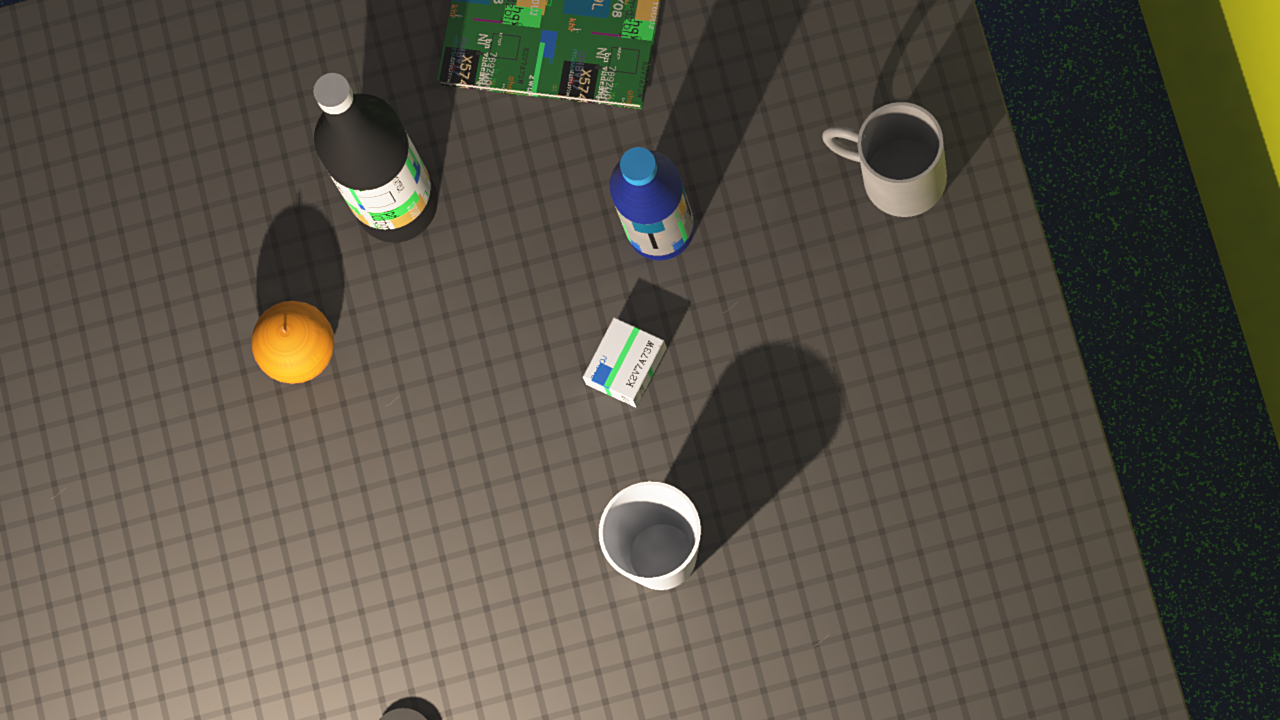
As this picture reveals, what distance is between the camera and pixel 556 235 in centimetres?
328.5

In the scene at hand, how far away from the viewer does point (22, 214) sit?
3.349 metres

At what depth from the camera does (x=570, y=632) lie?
318.6 cm

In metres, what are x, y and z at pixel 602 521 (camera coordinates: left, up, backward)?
(0.032, -0.137, -3.110)

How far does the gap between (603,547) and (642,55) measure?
18.95 inches

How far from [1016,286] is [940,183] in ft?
0.369

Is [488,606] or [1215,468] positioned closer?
[488,606]

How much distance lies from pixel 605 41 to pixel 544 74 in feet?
0.206

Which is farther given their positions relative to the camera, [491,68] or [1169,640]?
[1169,640]

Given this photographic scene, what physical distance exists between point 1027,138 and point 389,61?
0.909 metres

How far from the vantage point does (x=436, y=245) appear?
10.812 ft

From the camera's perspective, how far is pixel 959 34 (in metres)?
3.292

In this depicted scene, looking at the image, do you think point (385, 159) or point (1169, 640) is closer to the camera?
point (385, 159)

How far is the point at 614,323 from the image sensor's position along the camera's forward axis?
10.595 feet

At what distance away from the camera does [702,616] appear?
317.7 cm

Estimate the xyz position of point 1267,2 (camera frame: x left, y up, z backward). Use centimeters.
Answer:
(-53.2, 30.3, -310.8)

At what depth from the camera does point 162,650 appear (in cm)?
322.4
